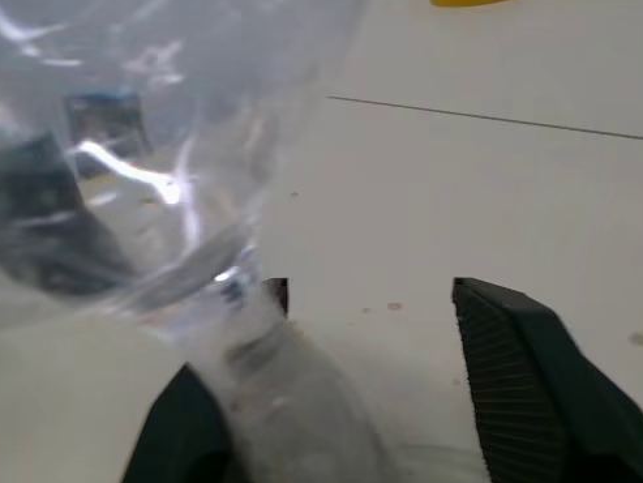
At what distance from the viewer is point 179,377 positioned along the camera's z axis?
7.1 cm

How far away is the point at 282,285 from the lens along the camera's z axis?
0.10 meters

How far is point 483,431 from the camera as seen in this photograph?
0.279 ft

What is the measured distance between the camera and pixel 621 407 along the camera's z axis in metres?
0.06

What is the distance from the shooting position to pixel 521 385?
0.233 feet

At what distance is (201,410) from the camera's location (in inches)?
2.64

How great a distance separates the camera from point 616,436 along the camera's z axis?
0.06 meters

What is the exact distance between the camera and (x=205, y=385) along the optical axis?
0.07 m

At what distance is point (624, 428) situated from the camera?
0.06m
